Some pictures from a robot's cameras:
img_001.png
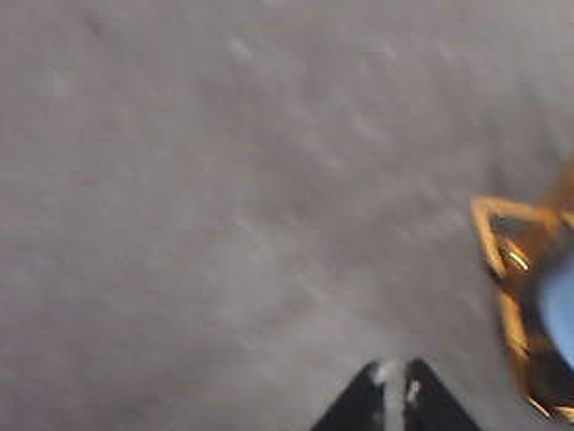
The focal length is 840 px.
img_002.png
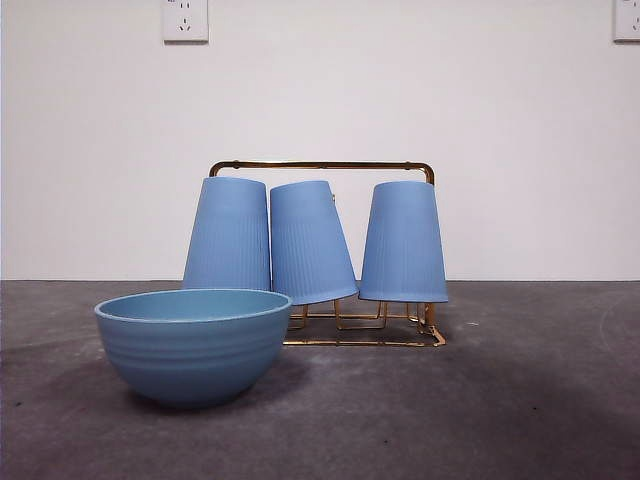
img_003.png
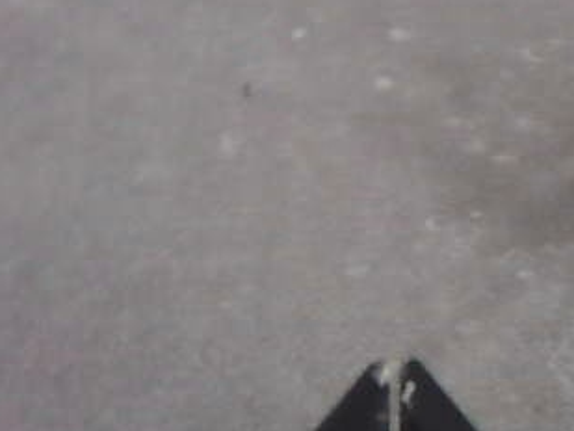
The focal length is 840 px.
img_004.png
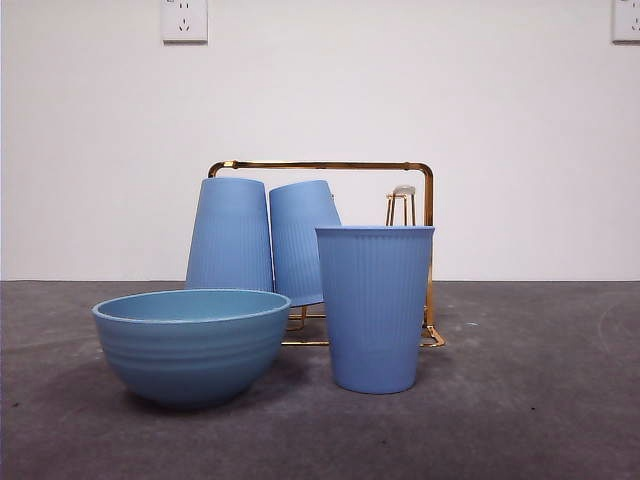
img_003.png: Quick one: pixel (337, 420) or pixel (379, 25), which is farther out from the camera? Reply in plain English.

Pixel (379, 25) is the farther one.

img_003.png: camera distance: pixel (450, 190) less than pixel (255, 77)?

yes

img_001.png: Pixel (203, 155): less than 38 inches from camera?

yes

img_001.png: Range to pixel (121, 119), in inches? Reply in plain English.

16 inches from the camera.

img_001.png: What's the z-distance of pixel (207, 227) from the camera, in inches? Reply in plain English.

It's roughly 15 inches from the lens.

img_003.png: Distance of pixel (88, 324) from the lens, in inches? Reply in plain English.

The depth is 12 inches.

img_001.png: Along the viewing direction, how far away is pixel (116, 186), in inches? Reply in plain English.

The camera is 15 inches from pixel (116, 186).

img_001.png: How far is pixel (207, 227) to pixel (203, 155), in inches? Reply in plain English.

approx 2 inches

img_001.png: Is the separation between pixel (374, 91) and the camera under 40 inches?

yes

